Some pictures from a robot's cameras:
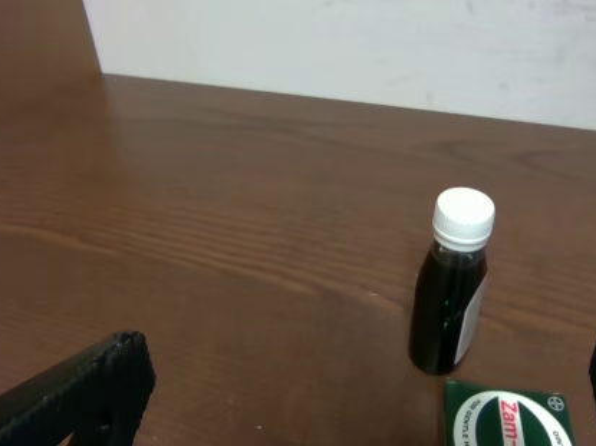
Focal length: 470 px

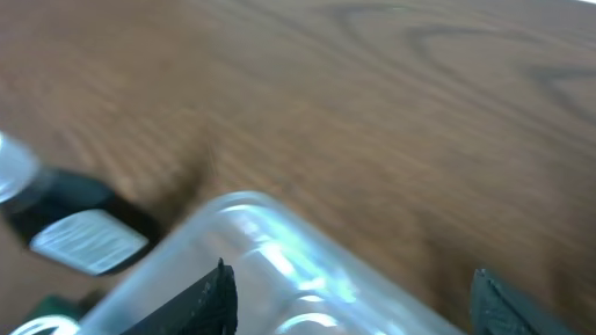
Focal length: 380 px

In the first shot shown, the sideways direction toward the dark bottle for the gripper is right.
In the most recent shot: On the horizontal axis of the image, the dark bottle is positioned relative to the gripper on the left.
